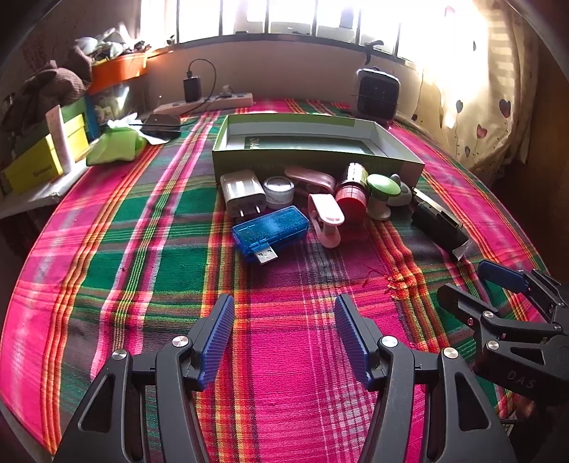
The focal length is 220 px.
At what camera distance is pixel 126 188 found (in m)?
0.21

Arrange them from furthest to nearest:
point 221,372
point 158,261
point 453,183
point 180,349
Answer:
point 453,183 → point 158,261 → point 221,372 → point 180,349

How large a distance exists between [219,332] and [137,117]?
709 mm

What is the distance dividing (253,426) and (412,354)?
3.20 inches

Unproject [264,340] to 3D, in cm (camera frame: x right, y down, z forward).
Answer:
(-1.1, 5.5, 11.3)

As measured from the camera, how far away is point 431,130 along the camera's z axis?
21.46 inches

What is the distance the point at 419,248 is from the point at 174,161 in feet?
0.99

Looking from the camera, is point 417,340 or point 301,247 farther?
point 301,247

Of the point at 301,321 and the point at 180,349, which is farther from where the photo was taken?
the point at 301,321

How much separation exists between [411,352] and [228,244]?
135mm

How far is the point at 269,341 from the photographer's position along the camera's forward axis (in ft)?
0.37

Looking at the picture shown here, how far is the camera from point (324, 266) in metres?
0.15

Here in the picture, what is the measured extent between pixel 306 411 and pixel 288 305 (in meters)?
0.07

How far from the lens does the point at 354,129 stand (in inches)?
12.58

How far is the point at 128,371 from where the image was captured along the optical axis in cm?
5.3

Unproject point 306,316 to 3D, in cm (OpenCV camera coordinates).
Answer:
(1.3, 4.4, 12.5)

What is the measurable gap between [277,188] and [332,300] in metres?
0.10

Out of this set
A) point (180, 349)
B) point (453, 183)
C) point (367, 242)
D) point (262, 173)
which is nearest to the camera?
point (180, 349)

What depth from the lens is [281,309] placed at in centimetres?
12.7

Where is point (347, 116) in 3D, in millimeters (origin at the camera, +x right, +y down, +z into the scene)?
(158, -312, 463)

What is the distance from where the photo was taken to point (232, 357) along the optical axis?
105mm

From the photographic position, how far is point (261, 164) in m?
0.20

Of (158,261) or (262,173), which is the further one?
(262,173)
